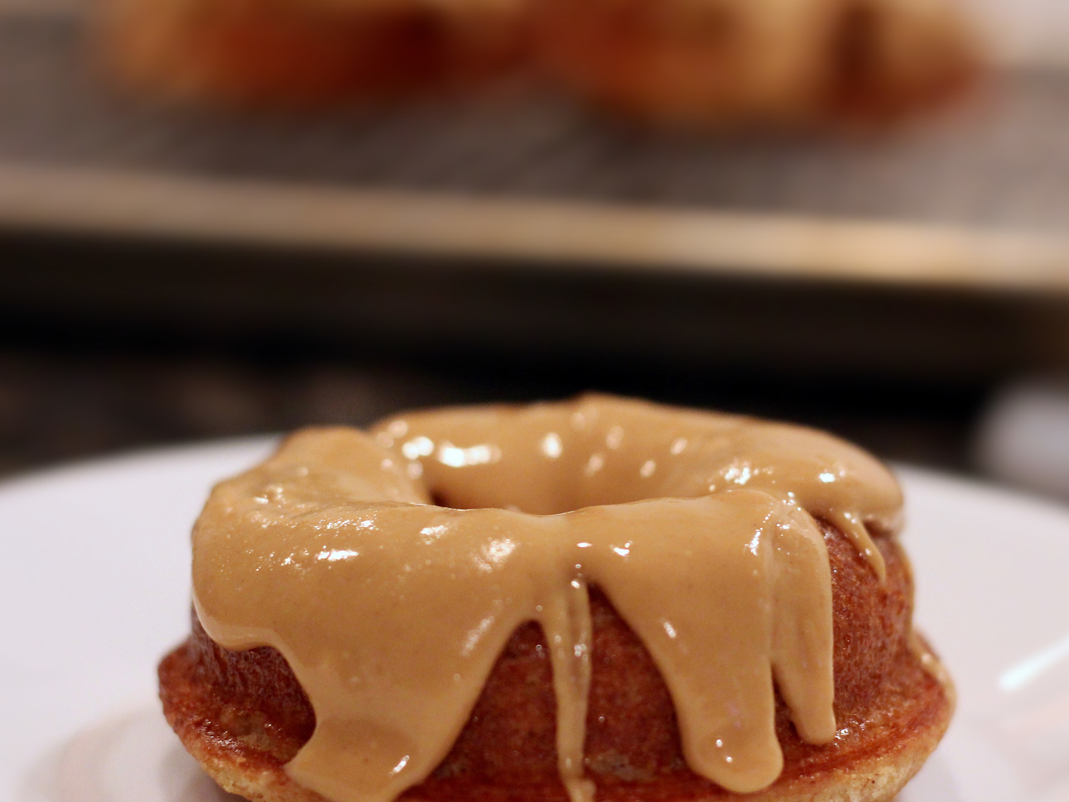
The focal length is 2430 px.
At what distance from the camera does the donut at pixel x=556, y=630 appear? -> Its depth is about 258 mm.
